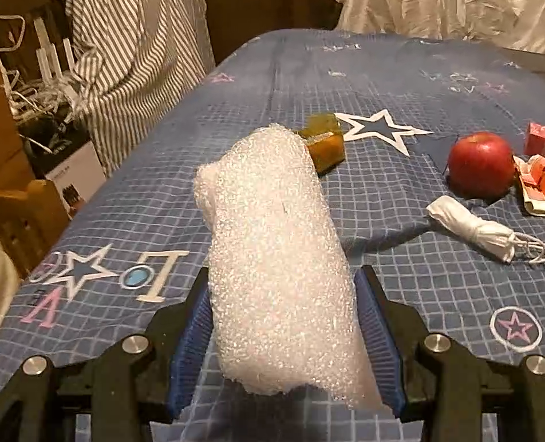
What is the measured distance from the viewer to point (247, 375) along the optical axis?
0.308 ft

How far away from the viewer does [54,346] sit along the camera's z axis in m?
0.20

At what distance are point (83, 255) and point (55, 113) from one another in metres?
0.91

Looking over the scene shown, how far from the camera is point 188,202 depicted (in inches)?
13.48

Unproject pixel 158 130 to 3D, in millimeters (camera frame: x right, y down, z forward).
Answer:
(-171, -133, 494)

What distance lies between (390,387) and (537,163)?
39.4 cm

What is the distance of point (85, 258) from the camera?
275 mm

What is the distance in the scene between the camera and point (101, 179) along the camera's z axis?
3.546ft

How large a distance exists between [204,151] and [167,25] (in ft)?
4.31

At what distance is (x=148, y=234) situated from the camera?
0.994ft

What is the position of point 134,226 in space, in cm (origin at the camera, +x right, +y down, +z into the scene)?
(-13.0, 0.7, 31.3)

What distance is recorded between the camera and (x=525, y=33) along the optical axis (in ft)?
3.76

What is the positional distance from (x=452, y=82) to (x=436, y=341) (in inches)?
29.70

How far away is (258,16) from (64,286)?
2579 mm

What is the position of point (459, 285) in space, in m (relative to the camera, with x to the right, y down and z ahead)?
(0.136, 0.050, 0.228)

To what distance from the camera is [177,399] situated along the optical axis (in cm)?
6.8

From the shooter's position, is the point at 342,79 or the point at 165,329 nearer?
the point at 165,329

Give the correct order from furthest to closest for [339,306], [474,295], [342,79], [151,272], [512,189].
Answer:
[342,79]
[512,189]
[151,272]
[474,295]
[339,306]

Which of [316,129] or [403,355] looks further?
[316,129]

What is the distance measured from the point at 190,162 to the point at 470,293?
0.33m

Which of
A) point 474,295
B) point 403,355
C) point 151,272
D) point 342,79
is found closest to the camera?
point 403,355

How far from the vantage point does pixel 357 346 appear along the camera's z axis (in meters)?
0.10

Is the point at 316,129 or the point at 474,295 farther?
the point at 316,129
